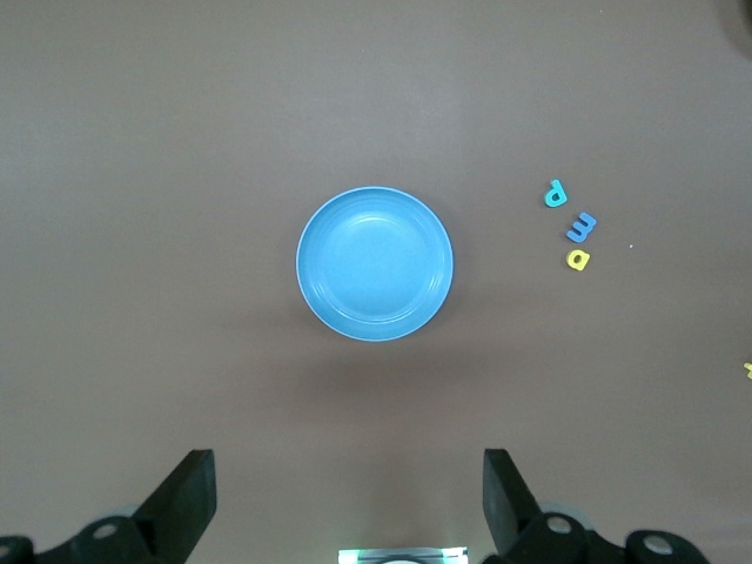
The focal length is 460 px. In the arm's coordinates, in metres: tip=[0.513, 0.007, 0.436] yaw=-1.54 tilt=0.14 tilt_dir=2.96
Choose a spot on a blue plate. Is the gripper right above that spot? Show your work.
Blue plate: pixel (374, 249)
Spot straight below the gripper: (381, 258)
Offset right in the picture ≈ -0.010 m
Offset up in the picture ≈ 0.011 m
Picture right, in the arm's axes = (cos(yaw), sin(yaw)) = (cos(-1.54), sin(-1.54)) = (0.031, -1.000)
Picture up, in the arm's axes = (-sin(yaw), cos(yaw)) = (1.000, 0.031)
Move = offset right * picture right + offset up * picture up = -0.010 * (0.031, -1.000) + 0.011 * (1.000, 0.031) = (0.011, 0.010) m
Target = tip + move = (0.513, 0.007) + (0.011, 0.010) = (0.524, 0.017) m
Length of the move = sqrt(0.011^2 + 0.010^2) = 0.015 m
Lined up (within 0.02 m)? 0.015 < 0.02, so yes
